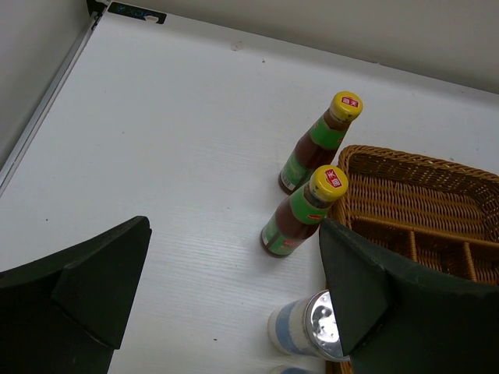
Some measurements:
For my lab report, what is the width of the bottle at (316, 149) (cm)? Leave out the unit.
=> 4.5
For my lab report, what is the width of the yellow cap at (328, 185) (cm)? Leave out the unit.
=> 3.3
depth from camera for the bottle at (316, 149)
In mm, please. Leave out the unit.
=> 380
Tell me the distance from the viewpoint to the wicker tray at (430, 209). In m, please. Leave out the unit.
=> 0.503
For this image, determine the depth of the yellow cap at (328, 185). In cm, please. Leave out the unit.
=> 27.6
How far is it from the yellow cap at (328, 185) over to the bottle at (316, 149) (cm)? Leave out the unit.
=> 11.5
